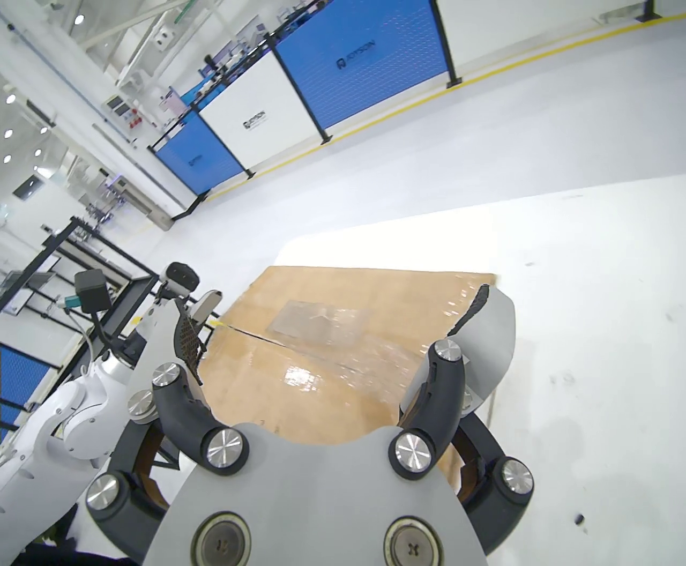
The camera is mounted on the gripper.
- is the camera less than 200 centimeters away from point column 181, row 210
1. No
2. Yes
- 1
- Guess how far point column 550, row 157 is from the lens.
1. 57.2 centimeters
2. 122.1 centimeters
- 2
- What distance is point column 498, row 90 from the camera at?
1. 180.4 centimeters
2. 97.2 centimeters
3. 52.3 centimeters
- 1
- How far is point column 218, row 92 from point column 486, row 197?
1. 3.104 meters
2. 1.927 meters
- 1
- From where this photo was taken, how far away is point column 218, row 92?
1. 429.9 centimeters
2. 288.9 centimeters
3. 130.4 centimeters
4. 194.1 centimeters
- 2
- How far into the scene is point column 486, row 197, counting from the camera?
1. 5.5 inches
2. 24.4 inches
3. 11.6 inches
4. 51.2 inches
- 4
